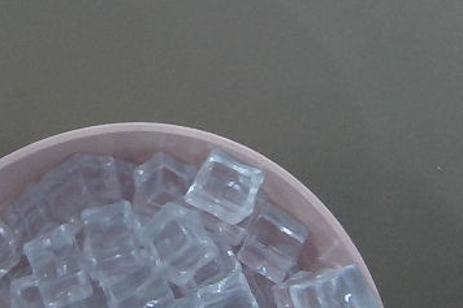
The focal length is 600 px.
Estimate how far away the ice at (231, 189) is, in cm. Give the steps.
Real span ≈ 2.5 cm
Edge pixels: (196, 173), (254, 201)
Span in the image = sqrt((254 - 196)^2 + (201 - 173)^2) = 64 px
Distance from the camera = focal length * real span / span in the image = 600 * 2.5 / 64 = 23.4 cm
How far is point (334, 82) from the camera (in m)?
0.354
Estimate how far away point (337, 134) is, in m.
0.348
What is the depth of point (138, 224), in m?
0.250
